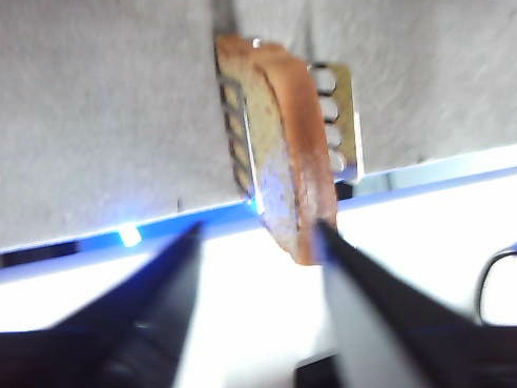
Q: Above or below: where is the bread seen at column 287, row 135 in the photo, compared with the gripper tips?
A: above
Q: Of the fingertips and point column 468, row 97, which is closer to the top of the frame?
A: point column 468, row 97
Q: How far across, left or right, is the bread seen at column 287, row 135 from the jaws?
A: right 1.1 cm
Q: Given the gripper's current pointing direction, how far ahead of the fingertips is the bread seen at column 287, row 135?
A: 6.6 cm
